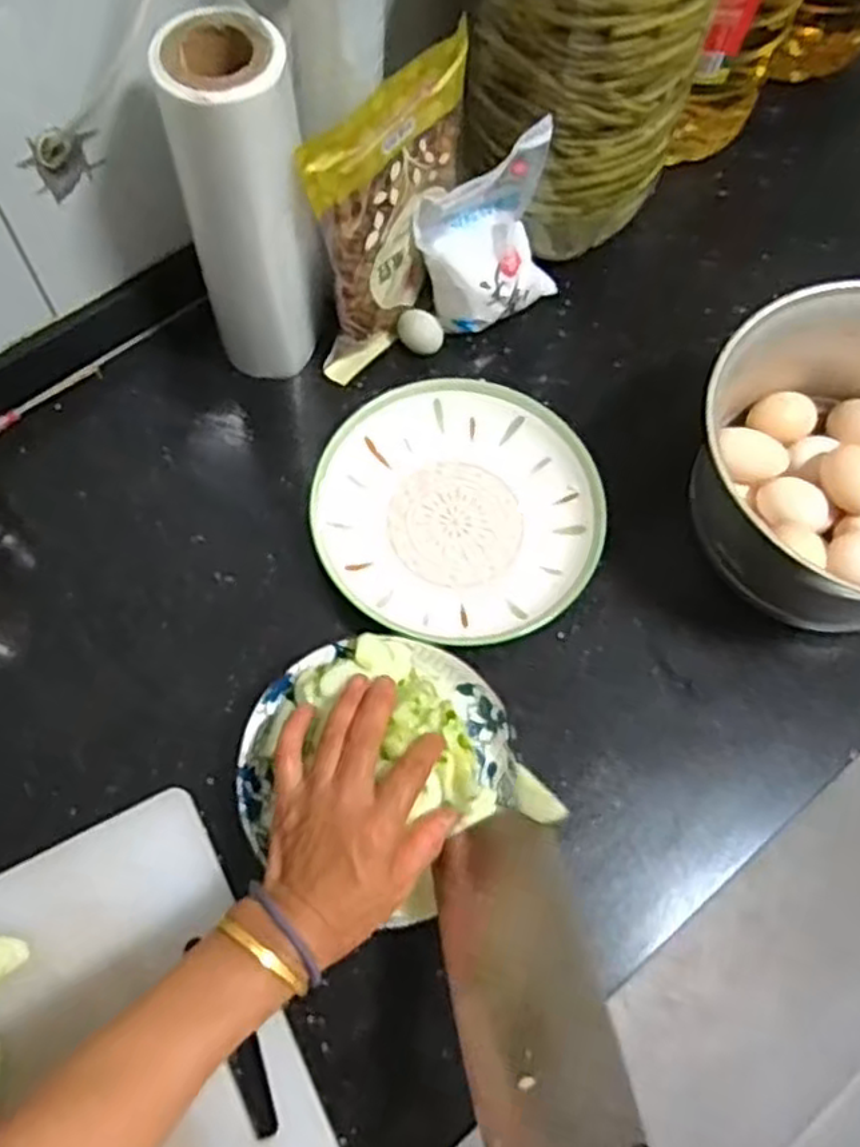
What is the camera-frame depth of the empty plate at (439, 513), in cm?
61.3
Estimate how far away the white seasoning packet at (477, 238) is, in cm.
62.7
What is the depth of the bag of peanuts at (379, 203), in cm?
60.4
